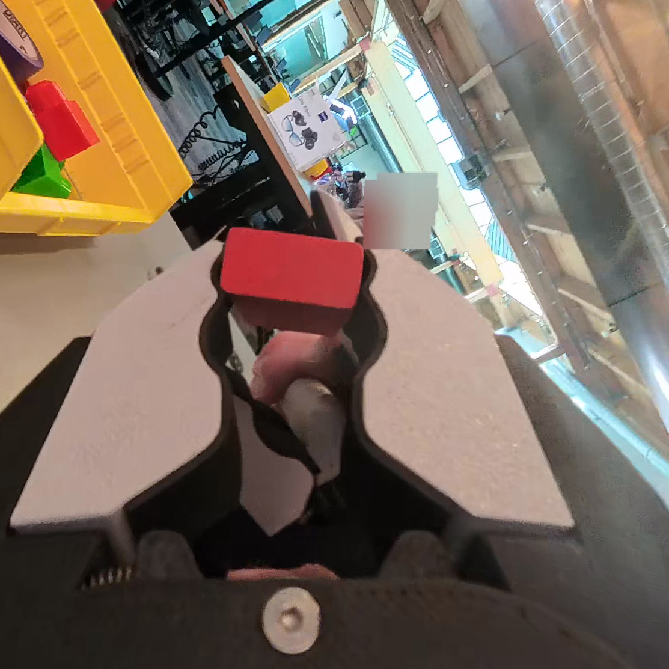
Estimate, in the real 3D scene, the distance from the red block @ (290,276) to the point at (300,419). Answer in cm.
11.0 centimetres or so.
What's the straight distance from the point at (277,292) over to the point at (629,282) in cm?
About 486.6 centimetres, straight-line.
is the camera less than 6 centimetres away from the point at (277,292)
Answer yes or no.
no
